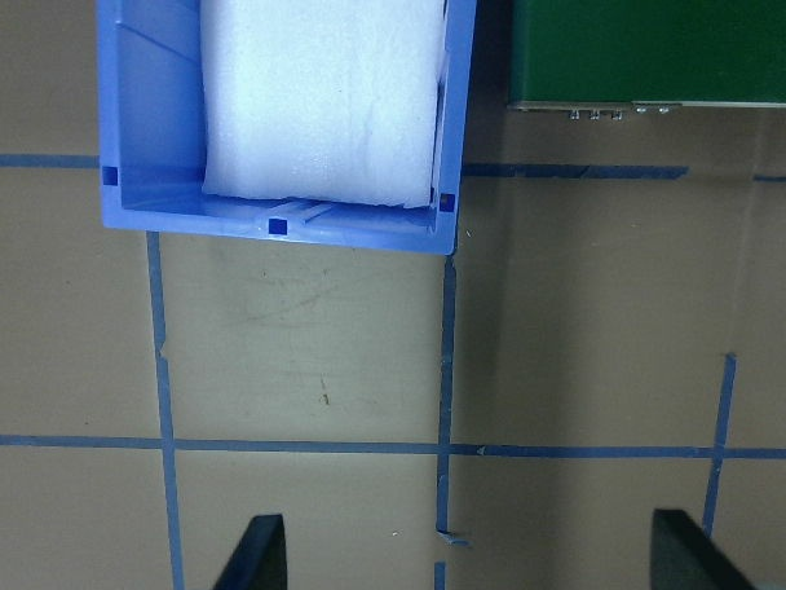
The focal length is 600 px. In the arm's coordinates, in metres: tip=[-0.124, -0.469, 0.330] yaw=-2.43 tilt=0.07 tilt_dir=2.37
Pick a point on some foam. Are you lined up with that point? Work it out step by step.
Foam: pixel (319, 87)
Where the gripper would land: (432, 306)
Error right in the image ≈ -0.077 m
Error up in the image ≈ 0.166 m
Image right, in the arm's axes = (cos(yaw), sin(yaw)) = (cos(-2.43), sin(-2.43)) = (-0.757, -0.653)
Image up, in the arm's axes = (-sin(yaw), cos(yaw)) = (0.653, -0.757)
Move = error right × image right + error up × image up = -0.077 × (-0.757, -0.653) + 0.166 × (0.653, -0.757) = (0.167, -0.075) m
Goal = tip + move = (-0.124, -0.469) + (0.167, -0.075) = (0.043, -0.544) m
Distance to move = √(0.167² + (-0.075)²) = 0.183 m
Lined up (within 0.02 m)? 0.183 ≥ 0.02, so no
